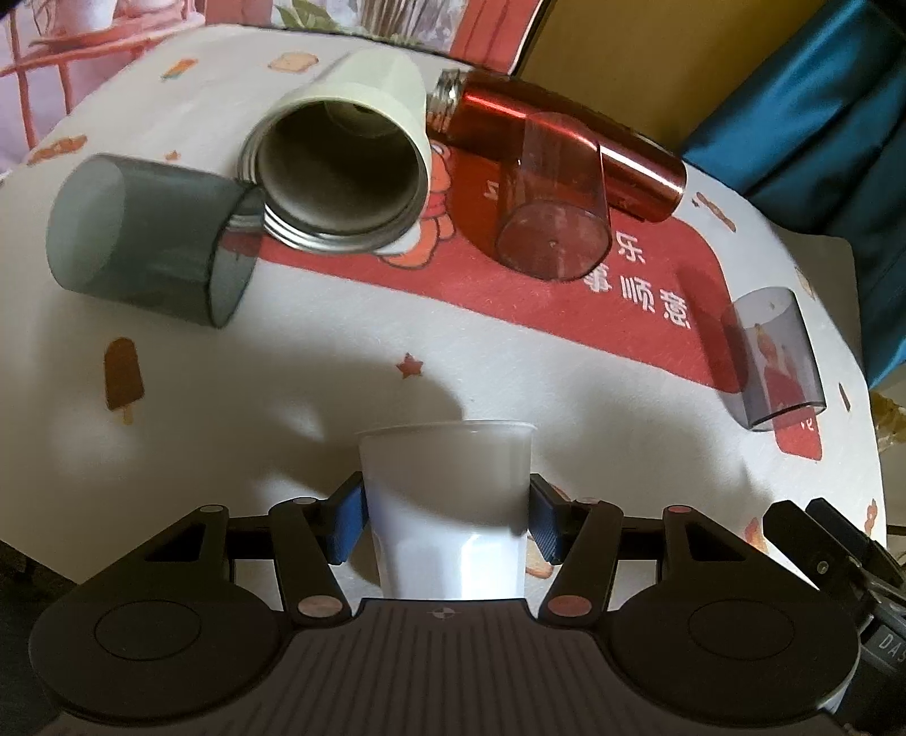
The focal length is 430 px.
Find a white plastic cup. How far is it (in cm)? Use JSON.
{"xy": [448, 510], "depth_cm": 12.0}
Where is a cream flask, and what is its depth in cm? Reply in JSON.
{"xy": [346, 165], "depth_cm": 22.8}
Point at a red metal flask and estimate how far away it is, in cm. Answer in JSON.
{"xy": [640, 178], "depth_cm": 26.4}
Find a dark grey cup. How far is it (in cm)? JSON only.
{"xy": [148, 232], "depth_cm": 12.4}
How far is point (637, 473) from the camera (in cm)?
21.1
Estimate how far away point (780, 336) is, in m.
0.226
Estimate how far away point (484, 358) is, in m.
0.211
